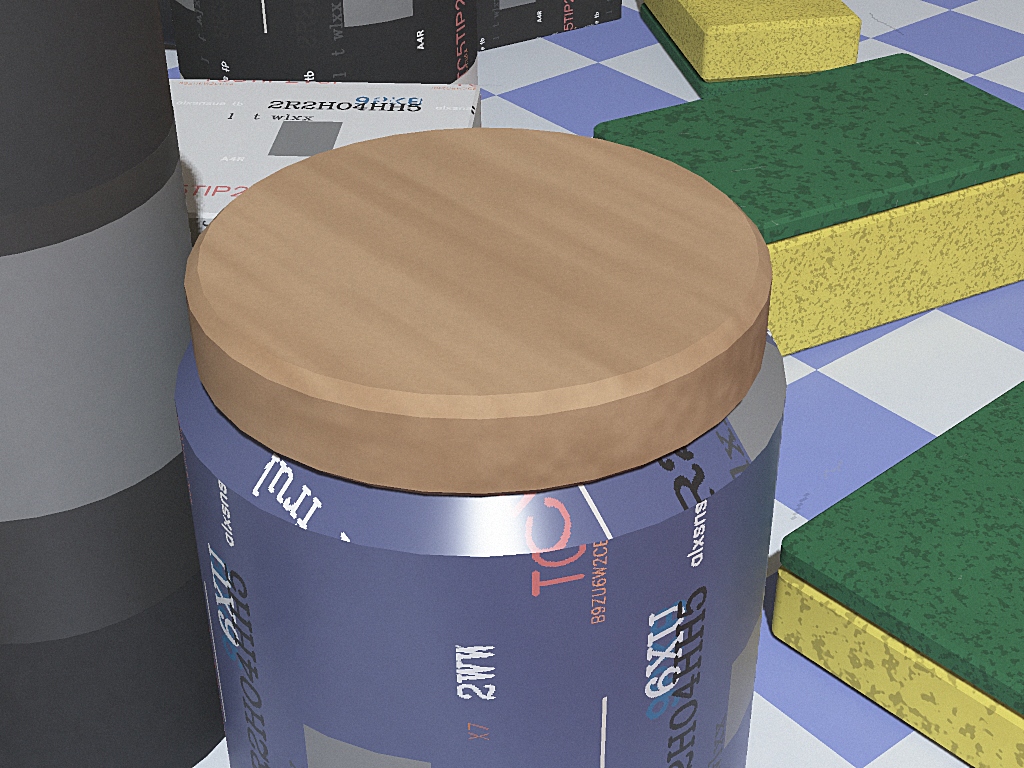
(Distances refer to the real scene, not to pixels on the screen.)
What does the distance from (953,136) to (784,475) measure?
0.376ft

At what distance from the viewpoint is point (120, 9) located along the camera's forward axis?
0.690 feet

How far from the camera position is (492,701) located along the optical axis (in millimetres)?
204

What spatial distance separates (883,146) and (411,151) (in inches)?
7.72

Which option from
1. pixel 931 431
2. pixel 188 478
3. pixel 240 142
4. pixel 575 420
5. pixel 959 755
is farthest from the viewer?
pixel 931 431

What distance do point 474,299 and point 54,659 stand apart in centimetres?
10.1

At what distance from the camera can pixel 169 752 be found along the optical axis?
0.894ft

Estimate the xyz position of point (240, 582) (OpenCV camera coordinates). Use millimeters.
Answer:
(-37, 27, 211)

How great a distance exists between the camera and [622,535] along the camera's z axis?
19.3 centimetres

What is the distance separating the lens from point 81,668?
0.253m

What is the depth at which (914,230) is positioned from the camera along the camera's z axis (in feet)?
1.281

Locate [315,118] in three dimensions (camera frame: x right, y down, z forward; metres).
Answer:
(-0.043, -0.058, 0.338)

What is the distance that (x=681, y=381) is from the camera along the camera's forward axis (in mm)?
191

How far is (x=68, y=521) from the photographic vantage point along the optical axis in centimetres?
23.8

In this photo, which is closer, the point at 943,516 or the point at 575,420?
the point at 575,420

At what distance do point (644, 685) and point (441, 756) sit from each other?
2.9 cm

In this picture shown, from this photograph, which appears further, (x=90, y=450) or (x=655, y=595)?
(x=90, y=450)
